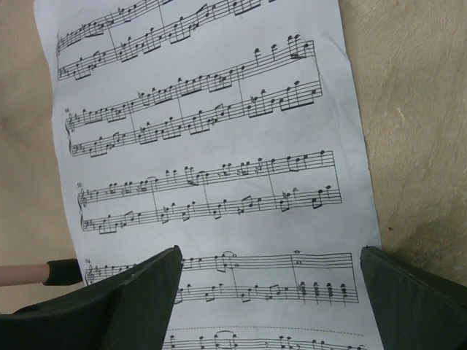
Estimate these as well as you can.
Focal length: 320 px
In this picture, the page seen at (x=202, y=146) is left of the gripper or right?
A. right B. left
B.
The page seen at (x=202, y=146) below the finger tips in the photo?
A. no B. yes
A.
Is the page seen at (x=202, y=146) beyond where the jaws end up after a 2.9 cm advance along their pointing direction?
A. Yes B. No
A.
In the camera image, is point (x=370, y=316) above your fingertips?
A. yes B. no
B.
